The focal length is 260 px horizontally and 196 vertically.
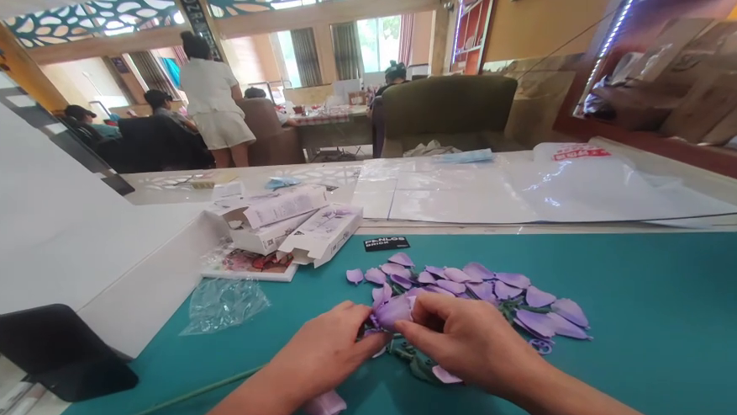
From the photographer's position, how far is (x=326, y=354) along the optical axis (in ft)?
0.657

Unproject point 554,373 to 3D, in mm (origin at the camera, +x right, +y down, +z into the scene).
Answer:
(126, 150, 169)

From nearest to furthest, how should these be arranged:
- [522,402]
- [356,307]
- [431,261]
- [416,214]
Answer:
[522,402]
[356,307]
[431,261]
[416,214]

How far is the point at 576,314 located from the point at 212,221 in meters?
0.637

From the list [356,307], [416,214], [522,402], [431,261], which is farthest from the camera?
[416,214]

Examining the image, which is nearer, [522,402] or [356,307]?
[522,402]

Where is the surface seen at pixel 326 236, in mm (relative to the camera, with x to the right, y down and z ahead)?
(-80, 74, 484)

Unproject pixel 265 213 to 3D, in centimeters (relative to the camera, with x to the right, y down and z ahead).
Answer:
(-19.8, 1.8, 49.7)

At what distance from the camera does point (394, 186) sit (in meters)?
0.845

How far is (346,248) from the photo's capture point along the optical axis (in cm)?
54.2

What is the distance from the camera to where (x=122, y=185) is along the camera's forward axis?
2.134 ft

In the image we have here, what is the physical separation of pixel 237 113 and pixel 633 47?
2385 mm

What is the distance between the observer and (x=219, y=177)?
1058mm

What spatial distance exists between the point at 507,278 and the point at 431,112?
151.6cm

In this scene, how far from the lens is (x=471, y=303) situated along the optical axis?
204 millimetres

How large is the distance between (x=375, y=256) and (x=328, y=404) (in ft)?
1.062

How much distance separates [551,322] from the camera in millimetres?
339

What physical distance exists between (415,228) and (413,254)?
10.7cm

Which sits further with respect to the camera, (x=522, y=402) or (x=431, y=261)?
(x=431, y=261)

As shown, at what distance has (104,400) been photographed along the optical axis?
254 mm

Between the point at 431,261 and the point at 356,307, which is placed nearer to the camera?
the point at 356,307

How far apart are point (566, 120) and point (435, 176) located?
0.913 m

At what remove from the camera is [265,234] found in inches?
19.02
